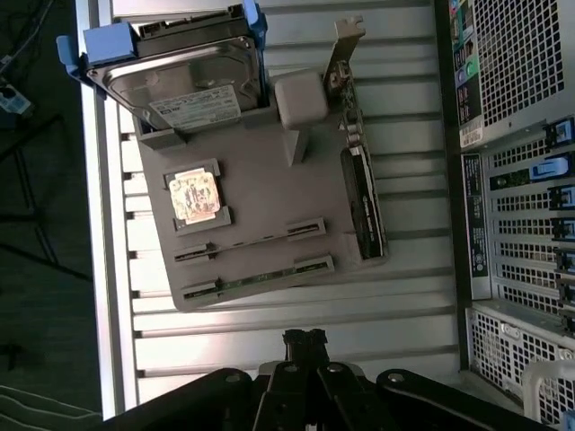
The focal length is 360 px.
Prompt: What's the camera depth reading for the tray near (270, 198)?
Response: Looks like 0.35 m.

Prompt: What's the camera depth reading for point (99, 68)?
Response: Looks like 0.20 m.

Prompt: What's the camera depth reading for point (190, 60)?
Response: Looks like 0.21 m.

Prompt: What's the camera depth reading for point (289, 92)?
Response: Looks like 0.21 m.

Prompt: What's the camera depth reading for the card near (363, 202)?
Response: Looks like 0.28 m.

Prompt: What's the camera depth reading for point (471, 404)?
Response: Looks like 0.09 m.

